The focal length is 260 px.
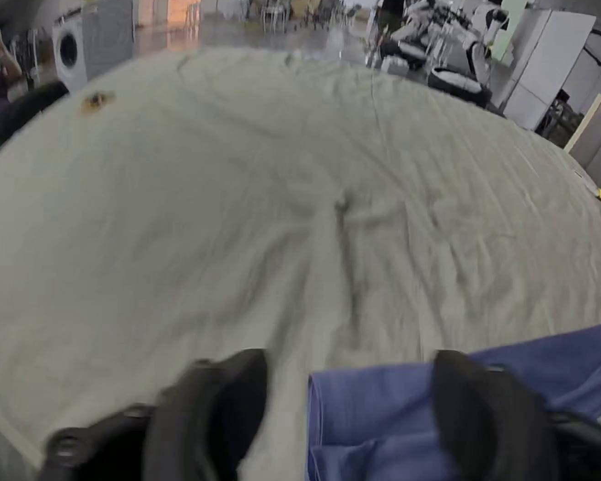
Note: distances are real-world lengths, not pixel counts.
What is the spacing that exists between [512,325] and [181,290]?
1.036 feet

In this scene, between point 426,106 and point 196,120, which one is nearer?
point 196,120

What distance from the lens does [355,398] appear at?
14.9 cm

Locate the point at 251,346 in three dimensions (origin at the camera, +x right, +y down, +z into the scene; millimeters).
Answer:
(-35, 72, 170)

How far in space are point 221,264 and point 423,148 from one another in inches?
14.01

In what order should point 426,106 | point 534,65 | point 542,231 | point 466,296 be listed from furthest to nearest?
1. point 534,65
2. point 426,106
3. point 542,231
4. point 466,296

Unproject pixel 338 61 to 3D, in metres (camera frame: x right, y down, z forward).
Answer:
(0.089, -0.522, 0.639)

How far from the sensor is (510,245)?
10.70 inches

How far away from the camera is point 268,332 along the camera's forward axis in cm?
17.8

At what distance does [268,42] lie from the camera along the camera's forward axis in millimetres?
2652

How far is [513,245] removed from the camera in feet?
0.896

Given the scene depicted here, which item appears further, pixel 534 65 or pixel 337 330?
pixel 534 65

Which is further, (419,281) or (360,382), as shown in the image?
(419,281)

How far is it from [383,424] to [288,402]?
6.5cm

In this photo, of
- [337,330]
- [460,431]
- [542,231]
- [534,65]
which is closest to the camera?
[460,431]

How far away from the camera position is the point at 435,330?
0.627 feet

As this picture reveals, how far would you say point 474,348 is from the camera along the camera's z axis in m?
0.185

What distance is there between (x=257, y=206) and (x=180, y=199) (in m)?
0.080

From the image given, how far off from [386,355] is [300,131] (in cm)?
30.3

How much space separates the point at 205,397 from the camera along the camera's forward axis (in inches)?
2.71

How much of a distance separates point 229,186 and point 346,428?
23.7 cm

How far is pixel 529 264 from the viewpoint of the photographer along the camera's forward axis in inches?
10.13

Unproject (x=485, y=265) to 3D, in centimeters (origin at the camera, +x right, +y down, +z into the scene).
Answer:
(20.9, 3.0, 24.4)
